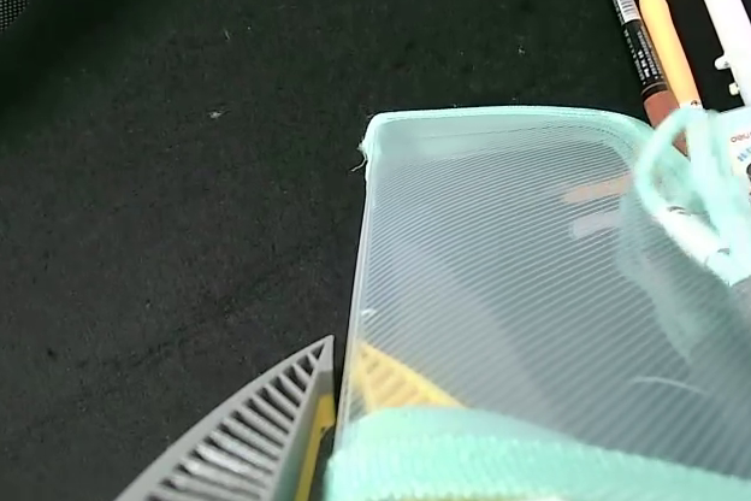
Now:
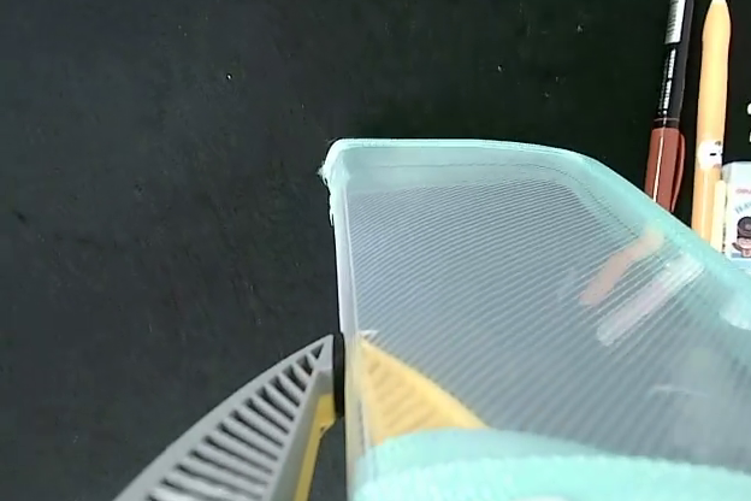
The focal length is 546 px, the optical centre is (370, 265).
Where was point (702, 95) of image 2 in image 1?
[661, 65]
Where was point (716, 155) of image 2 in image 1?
[697, 114]
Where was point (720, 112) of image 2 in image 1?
[685, 73]
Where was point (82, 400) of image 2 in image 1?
out of view
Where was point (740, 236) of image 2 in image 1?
out of view
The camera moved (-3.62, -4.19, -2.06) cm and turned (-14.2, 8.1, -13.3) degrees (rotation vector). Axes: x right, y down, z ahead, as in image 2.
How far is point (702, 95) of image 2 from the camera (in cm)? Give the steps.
In image 1: (661, 65)
Lens distortion: small
With the camera's turn undone = (661, 65) rotated by (14.2, -8.1, 13.3) degrees = (649, -13)
Shift in y = -13 − 95 = -108 px
Pixels from centre = -13 − 265 = -278 px
Depth = (focal length × move down − pixels from centre × move ahead) ÷ shift = (546 × (-4.19) − (-278) × (-2.06)) ÷ (-108) = (-2287.74 − 572.68) ÷ (-108) = -2860.42 ÷ (-108) = 26.5 cm
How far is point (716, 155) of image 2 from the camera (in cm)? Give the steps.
In image 1: (697, 114)
Lens distortion: small
With the camera's turn undone = (697, 114) rotated by (14.2, -8.1, 13.3) degrees = (663, 49)
Shift in y = 49 − 155 = -106 px
Pixels from centre = 49 − 265 = -216 px
Depth = (focal length × move down − pixels from centre × move ahead) ÷ shift = (546 × (-4.19) − (-216) × (-2.06)) ÷ (-106) = (-2287.74 − 444.96) ÷ (-106) = -2732.7 ÷ (-106) = 25.8 cm
